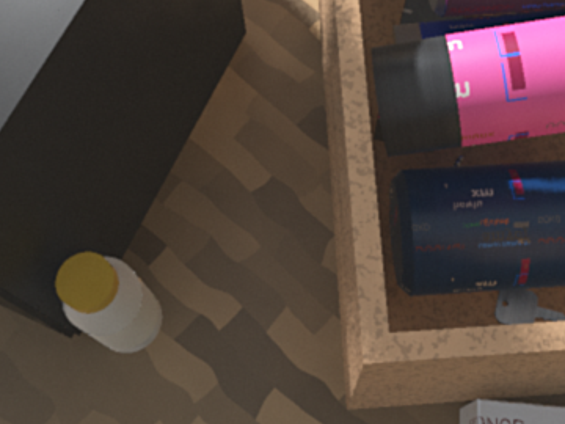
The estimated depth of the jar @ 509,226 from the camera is 501 mm.
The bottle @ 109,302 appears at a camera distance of 473 mm.
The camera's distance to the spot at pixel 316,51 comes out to 627 mm.
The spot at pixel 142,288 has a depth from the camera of 513 mm.
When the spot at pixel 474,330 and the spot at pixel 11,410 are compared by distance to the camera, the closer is the spot at pixel 474,330.
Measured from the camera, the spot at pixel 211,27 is 555 mm away.
